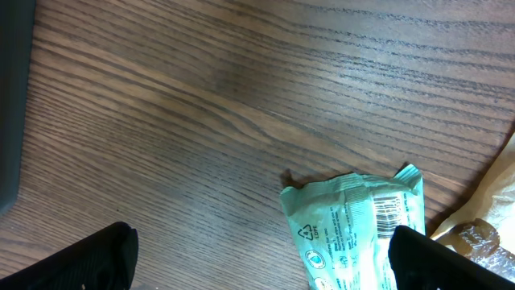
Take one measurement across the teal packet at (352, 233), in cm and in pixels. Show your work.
Physical span: about 7.3 cm
Endpoints: (295, 242), (423, 224)
Span in pixels = sqrt((423 - 295)^2 + (242 - 224)^2) = 129 px
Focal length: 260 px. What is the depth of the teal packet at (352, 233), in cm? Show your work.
Distance from the camera = focal length * physical span / span in pixels = 260 * 7.3 / 129 = 14.7 cm
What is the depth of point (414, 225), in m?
0.145
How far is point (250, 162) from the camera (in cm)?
16.6
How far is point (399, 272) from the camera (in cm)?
8.9
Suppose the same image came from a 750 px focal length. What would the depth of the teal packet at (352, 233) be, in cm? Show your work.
Distance from the camera = focal length * physical span / span in pixels = 750 * 7.3 / 129 = 42.4 cm
